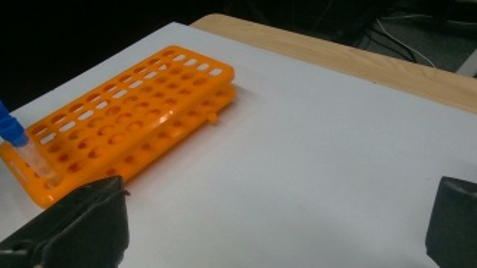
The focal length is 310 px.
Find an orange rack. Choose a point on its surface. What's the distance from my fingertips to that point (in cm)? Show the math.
Where the fingertips would meet: at (269, 189), depth ≈ 11.2 cm
Orange rack: at (101, 139), depth ≈ 30.9 cm
Ahead = object depth - fingertip depth = 30.9 - 11.2 = 19.7 cm
Right of the fingertips ≈ -15.0 cm
Down from the fingertips ≈ -3.8 cm
Total distance = √(ahead² + right² + down²) = √(19.7² + (-15.0)² + (-3.8)²) = 25.1 cm
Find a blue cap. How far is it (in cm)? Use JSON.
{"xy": [7, 127], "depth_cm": 23.2}
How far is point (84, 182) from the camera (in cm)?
28.0
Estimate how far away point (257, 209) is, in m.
0.286
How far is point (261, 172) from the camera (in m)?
0.315
